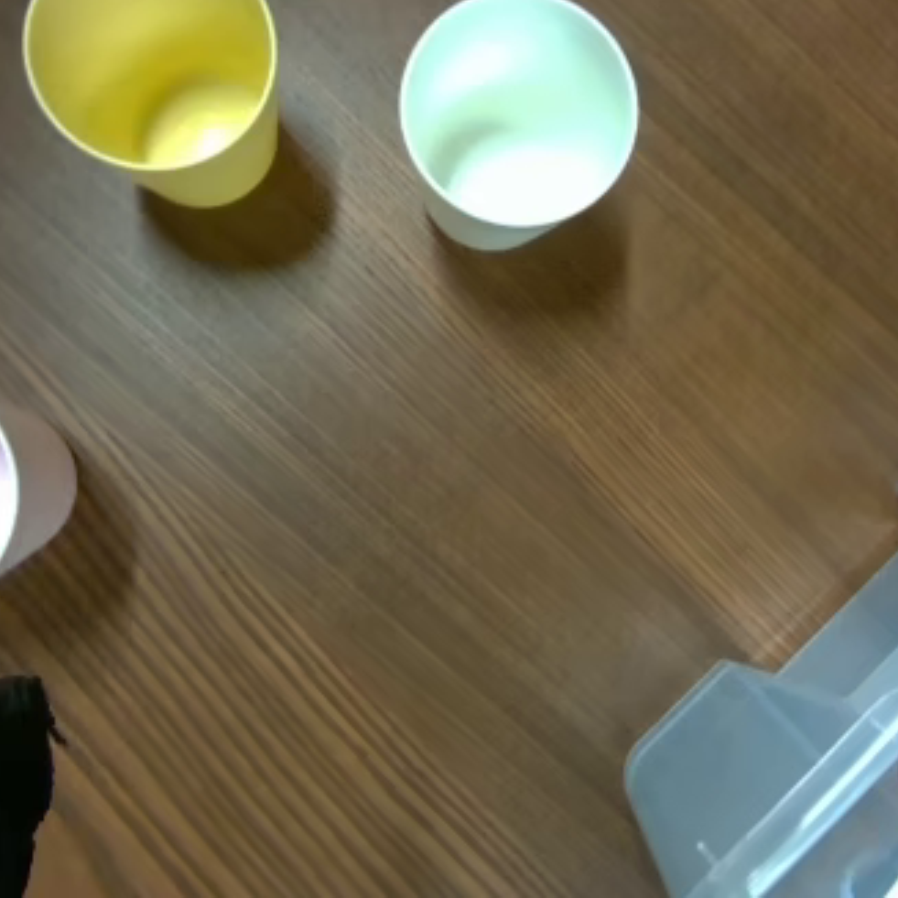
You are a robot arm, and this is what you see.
Q1. Want the yellow cup closer to the image centre? Push it from which side, right or left?
A1. Left

Q2. Does the yellow cup fall inside the left half of the frame?
A2. Yes

